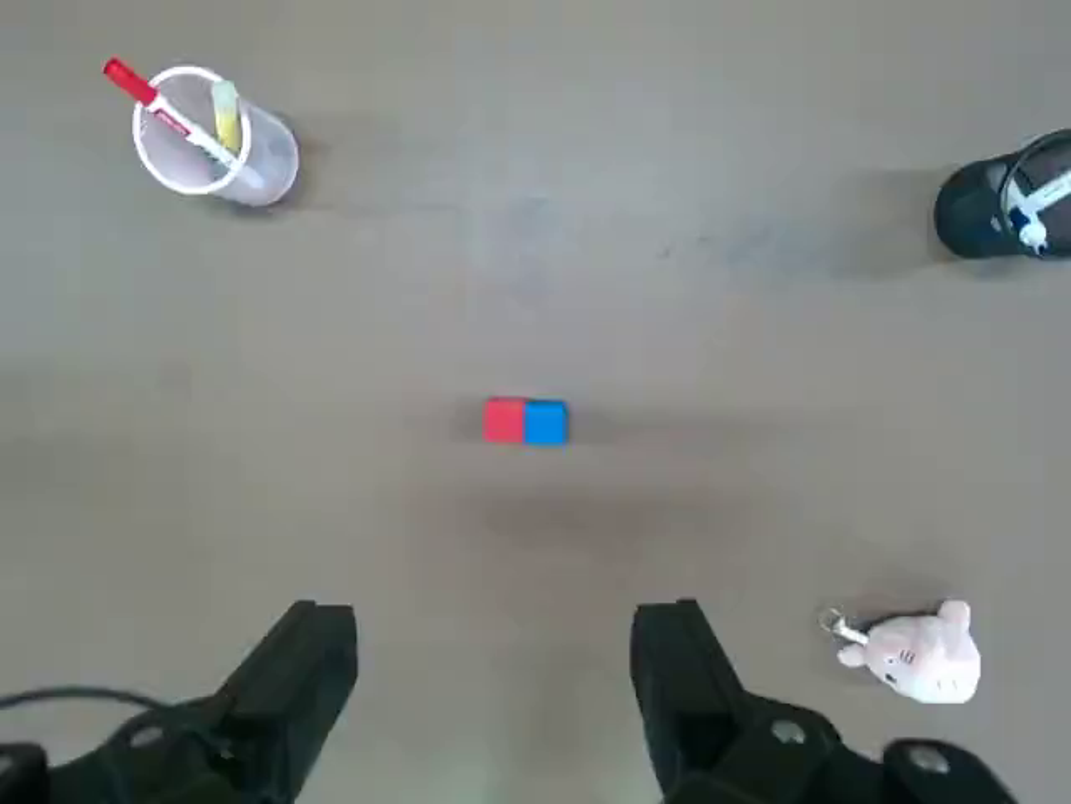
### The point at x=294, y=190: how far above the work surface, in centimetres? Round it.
0 centimetres

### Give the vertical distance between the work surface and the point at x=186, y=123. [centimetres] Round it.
9 centimetres

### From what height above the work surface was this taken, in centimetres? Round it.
59 centimetres

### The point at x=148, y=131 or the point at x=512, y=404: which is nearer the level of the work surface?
the point at x=512, y=404

